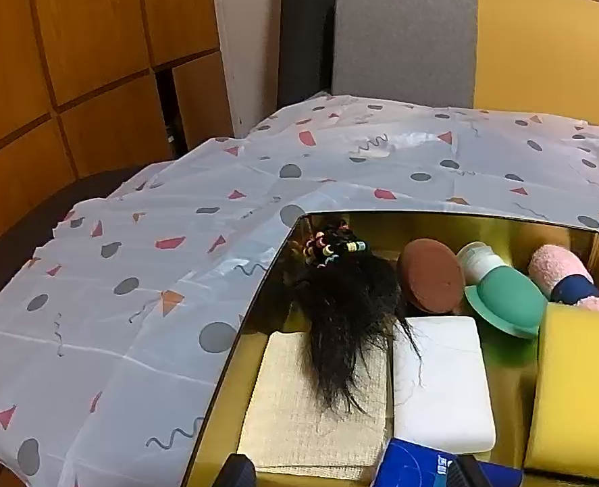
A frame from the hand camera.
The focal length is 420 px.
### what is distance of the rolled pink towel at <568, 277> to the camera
27.1 cm

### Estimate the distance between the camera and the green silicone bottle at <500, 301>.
26.2 cm

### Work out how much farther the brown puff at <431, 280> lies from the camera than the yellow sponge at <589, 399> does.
11.3 cm

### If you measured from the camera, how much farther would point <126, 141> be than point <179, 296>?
71.6 cm

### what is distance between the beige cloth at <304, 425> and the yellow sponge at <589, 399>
16.4 cm

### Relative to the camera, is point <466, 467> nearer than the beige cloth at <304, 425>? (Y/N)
Y

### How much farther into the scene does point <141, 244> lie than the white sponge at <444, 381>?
26.0 cm

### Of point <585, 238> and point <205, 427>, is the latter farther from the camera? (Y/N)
N

